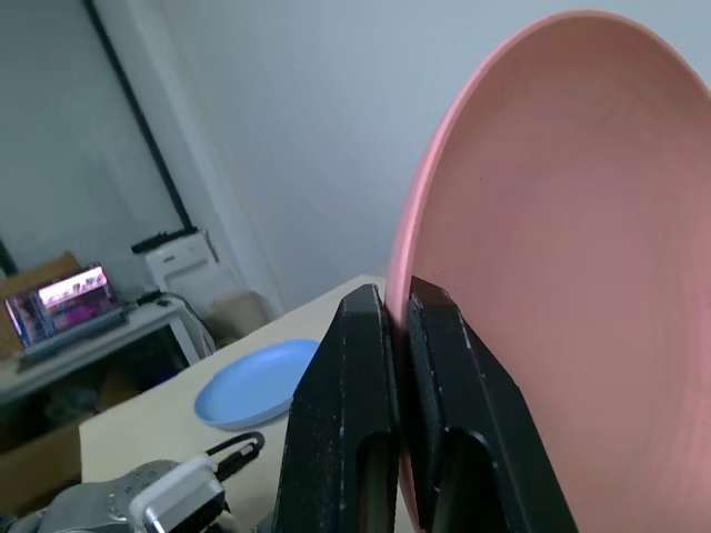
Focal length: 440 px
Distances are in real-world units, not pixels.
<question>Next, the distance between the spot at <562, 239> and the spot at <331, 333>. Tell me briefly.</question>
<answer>Close to 101 millimetres.</answer>
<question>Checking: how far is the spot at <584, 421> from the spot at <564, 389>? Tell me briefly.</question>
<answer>I get 15 millimetres.</answer>
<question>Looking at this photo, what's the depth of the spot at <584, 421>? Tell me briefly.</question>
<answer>140 millimetres from the camera.</answer>
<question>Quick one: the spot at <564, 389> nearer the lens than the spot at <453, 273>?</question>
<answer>Nope.</answer>
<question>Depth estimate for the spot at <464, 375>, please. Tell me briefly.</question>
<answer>The depth is 66 millimetres.</answer>
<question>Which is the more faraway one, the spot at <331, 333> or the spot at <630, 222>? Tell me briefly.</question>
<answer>I'd go with the spot at <630, 222>.</answer>
